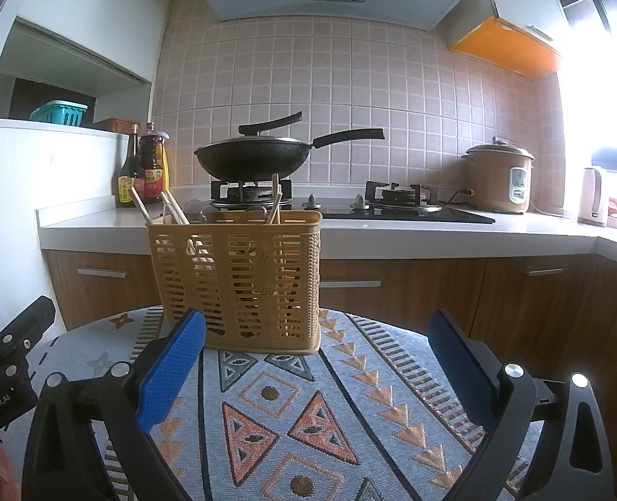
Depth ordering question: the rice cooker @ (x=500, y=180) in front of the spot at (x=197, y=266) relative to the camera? no
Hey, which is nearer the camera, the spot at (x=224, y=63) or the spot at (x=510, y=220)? The spot at (x=510, y=220), it seems.
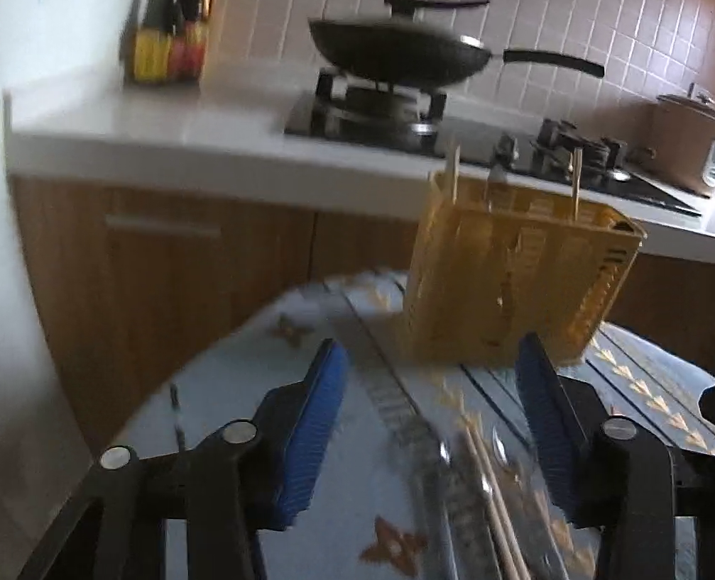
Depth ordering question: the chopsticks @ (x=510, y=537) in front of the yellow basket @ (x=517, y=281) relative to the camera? yes
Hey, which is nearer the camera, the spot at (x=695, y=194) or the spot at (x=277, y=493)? The spot at (x=277, y=493), it seems.
